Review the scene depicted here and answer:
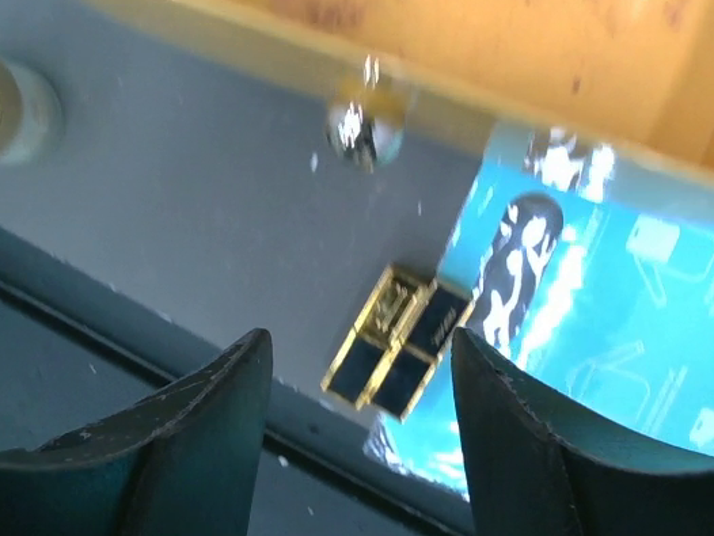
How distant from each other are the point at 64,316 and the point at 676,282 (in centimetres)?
35.3

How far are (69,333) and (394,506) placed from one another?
221 mm

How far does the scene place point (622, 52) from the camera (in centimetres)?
17.2

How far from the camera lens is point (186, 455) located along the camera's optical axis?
0.259 feet

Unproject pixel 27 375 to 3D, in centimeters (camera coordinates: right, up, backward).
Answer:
(-19.8, -6.5, -32.4)

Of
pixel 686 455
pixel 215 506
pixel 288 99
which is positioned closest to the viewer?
pixel 686 455

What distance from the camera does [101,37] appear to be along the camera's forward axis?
0.974 ft

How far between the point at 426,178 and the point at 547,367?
0.12m

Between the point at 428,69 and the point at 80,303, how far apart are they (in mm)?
259

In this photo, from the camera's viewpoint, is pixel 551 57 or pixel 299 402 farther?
pixel 299 402

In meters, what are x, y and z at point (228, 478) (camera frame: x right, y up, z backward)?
(-0.024, -0.040, -0.102)

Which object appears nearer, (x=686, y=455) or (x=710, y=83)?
(x=686, y=455)

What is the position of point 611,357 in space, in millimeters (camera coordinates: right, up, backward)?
(135, -48, -277)

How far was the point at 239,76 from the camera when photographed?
0.29m

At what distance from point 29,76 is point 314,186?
0.539 ft

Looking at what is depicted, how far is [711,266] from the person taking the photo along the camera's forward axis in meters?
0.27

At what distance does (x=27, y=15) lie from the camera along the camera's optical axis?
30.1 centimetres

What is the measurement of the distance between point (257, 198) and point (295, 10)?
12.6 centimetres

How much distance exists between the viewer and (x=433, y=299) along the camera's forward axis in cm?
26.5

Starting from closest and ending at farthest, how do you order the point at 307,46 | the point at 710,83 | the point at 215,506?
the point at 215,506, the point at 307,46, the point at 710,83

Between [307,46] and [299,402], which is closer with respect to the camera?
[307,46]

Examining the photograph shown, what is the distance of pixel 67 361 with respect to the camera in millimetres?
321

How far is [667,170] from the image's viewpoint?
111 millimetres
